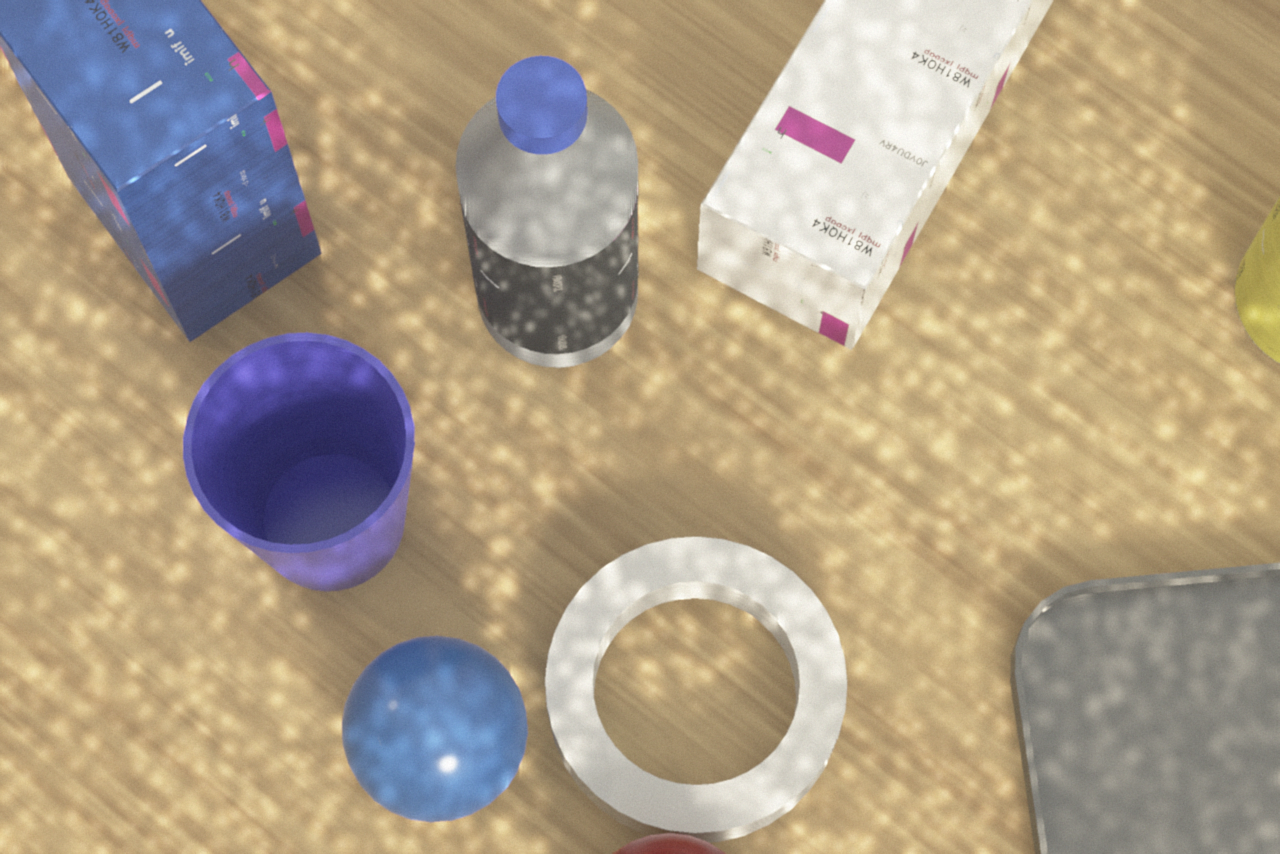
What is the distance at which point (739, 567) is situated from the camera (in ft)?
3.064

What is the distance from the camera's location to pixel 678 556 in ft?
3.069

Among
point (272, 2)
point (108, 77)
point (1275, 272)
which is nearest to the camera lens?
point (108, 77)

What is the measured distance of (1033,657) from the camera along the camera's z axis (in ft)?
3.099

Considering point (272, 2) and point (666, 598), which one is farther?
point (272, 2)

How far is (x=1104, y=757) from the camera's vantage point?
0.933 m

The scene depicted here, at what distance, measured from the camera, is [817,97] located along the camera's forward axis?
0.949m

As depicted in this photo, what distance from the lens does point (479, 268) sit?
3.032ft

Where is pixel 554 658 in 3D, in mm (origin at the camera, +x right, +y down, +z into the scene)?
(-31, 85, 923)

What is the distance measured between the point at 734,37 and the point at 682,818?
0.326m

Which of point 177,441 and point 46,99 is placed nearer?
point 46,99

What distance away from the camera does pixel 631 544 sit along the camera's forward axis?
0.962 m

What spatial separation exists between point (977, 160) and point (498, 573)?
0.256 metres

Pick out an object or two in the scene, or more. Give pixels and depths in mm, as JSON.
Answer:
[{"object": "box", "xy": [166, 145], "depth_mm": 854}]

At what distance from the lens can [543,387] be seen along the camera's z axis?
0.982 m

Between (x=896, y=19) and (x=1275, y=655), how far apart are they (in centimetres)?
28.0

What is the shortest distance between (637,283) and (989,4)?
17.2 centimetres

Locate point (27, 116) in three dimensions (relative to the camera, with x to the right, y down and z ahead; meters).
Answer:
(-0.248, -0.126, 1.019)
